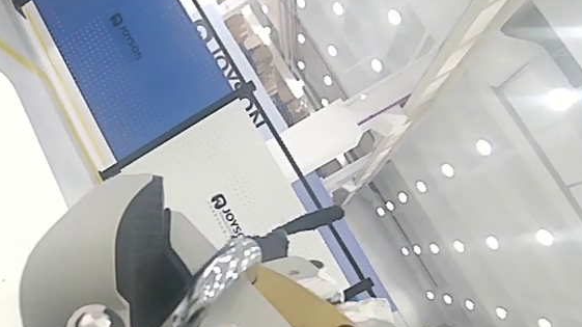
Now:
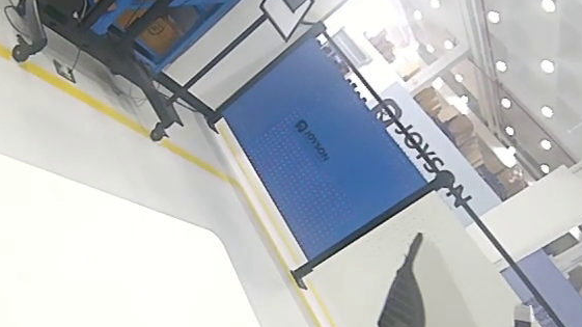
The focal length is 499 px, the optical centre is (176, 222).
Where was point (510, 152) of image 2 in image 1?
[300, 84]
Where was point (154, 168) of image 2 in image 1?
out of view
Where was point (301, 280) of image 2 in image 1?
[107, 180]
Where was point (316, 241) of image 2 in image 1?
[126, 142]
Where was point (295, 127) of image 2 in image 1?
[109, 20]
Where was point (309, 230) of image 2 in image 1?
[119, 131]
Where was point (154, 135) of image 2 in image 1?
out of view
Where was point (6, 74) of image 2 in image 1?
out of view
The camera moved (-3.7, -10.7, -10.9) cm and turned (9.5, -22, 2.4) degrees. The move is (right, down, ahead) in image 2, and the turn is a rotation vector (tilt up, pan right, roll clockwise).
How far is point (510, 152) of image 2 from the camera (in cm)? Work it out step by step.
Match in image 1: (300, 84)
Lens distortion: too large to triangulate
Depth by eye ≈ 633.7 cm
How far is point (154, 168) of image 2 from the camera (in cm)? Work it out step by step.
Match in image 1: out of view, so can't triangulate
Depth by eye ≈ 276.8 cm
